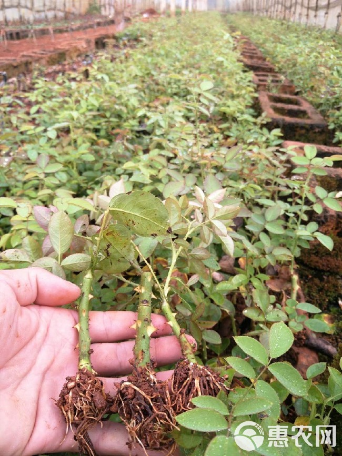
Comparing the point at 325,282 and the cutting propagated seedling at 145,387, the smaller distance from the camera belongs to the cutting propagated seedling at 145,387.
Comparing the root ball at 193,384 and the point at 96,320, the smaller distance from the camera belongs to the root ball at 193,384.
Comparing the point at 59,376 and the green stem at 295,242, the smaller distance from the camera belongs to the point at 59,376.
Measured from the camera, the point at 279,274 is 0.553 m away.
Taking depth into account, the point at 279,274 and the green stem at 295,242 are 0.052 m apart.
